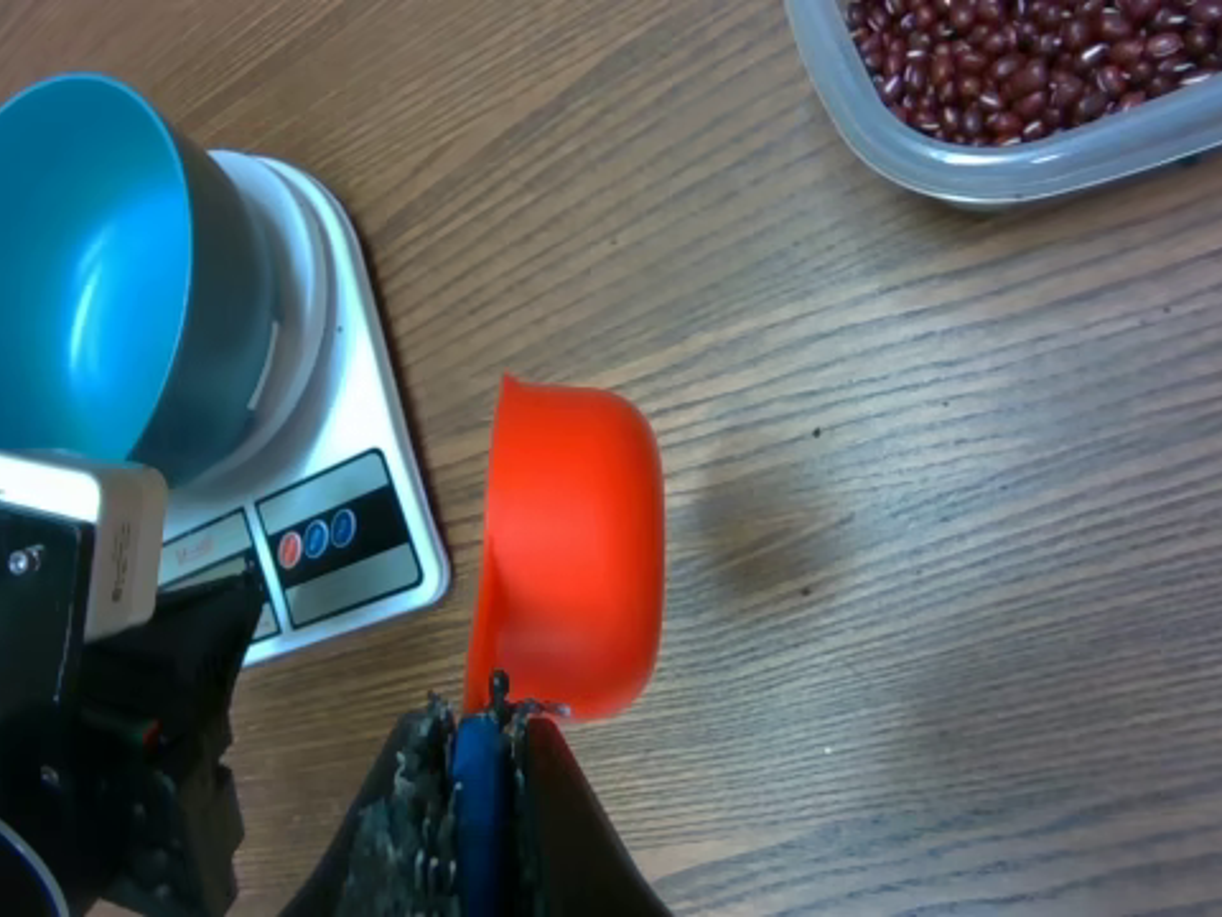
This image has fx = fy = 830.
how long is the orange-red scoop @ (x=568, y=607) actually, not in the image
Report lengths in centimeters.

5 centimeters.

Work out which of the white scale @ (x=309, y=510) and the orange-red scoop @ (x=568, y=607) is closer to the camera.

The orange-red scoop.

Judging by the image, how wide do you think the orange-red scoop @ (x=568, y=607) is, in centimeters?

3 centimeters.

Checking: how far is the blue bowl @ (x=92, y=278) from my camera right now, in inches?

14 inches.

